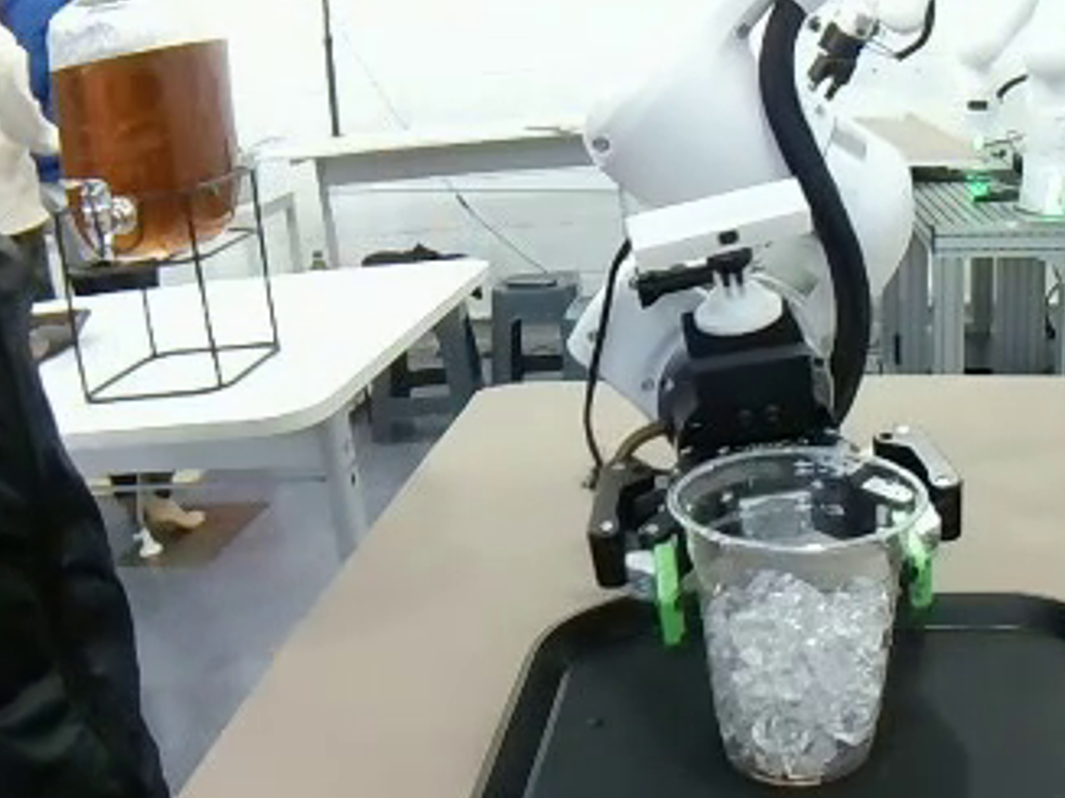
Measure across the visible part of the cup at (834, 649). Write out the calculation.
Real span ≈ 12.4 cm
Edge pixels: (789, 449), (860, 763)
Span in pixels = √((860 - 789)² + (763 - 449)²) = 322 px
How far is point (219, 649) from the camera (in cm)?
236.4
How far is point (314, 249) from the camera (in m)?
3.532
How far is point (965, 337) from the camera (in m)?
2.479
